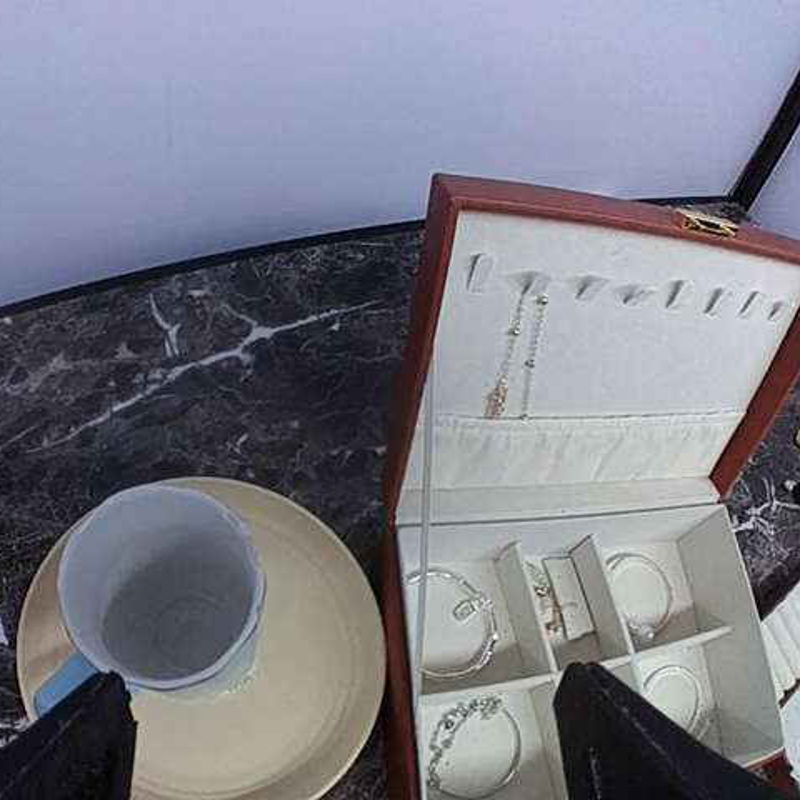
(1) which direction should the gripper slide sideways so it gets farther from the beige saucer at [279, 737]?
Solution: right
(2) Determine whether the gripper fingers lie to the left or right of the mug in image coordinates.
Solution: right
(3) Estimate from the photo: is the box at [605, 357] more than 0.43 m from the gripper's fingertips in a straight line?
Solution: no
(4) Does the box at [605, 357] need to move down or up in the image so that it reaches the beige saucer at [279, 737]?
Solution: down
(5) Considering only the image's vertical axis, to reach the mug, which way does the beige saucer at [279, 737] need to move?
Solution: up
